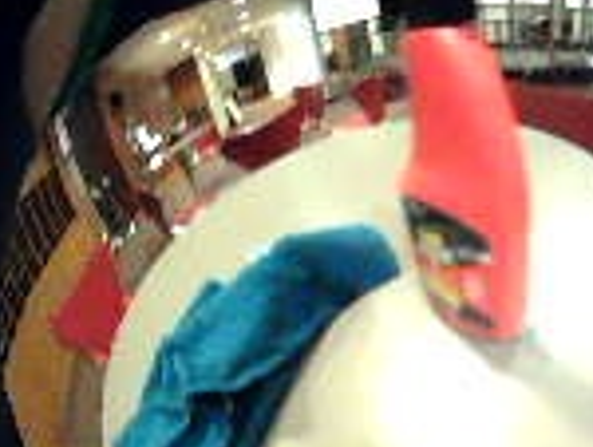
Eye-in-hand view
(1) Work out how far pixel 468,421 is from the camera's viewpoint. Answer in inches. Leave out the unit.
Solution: 6.8
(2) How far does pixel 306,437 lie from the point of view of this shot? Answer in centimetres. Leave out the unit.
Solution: 23.1
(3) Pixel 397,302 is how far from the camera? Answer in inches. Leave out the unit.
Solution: 11.6
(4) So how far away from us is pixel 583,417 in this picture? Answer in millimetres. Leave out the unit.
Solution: 124
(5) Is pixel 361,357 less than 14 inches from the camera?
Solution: Yep
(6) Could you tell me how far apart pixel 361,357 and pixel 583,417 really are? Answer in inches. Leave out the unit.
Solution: 7.4
